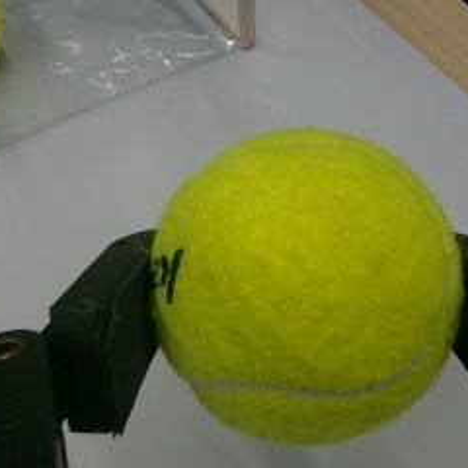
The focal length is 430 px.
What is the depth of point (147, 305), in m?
0.085
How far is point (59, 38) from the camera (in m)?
0.263
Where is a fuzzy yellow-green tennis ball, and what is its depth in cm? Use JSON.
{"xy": [307, 262], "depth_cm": 7.1}
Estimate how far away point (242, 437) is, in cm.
17.0
